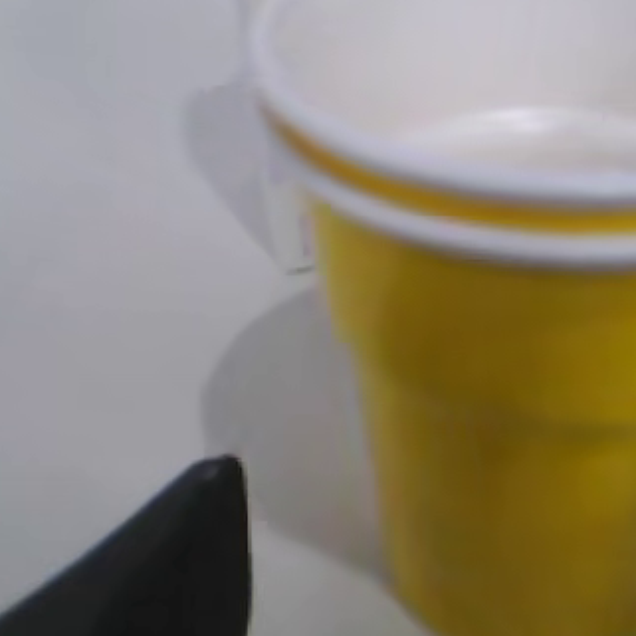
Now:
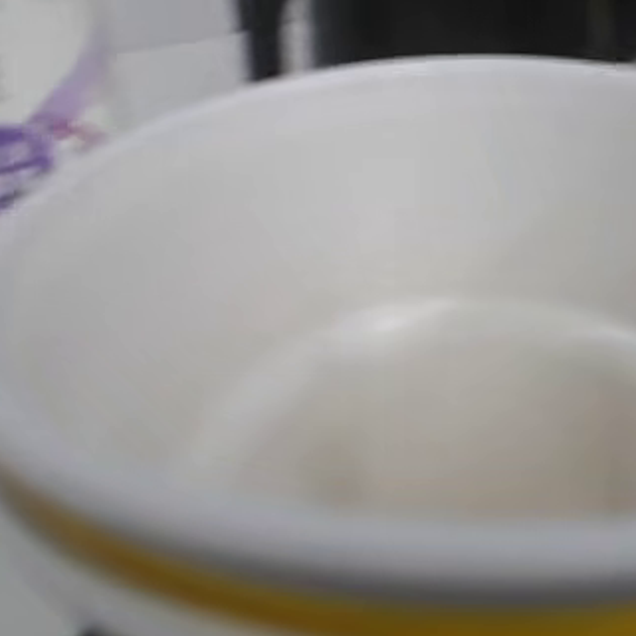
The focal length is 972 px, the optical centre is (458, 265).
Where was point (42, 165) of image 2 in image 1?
hidden
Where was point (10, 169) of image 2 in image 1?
hidden
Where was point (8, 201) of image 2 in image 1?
hidden
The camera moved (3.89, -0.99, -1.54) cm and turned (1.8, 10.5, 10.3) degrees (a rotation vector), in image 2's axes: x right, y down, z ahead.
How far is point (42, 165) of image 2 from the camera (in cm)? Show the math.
Same point in image 1: hidden, so can't triangulate
Estimated depth ≈ 20.7 cm
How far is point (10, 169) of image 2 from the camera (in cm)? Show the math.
Same point in image 1: hidden, so can't triangulate
Estimated depth ≈ 20.5 cm
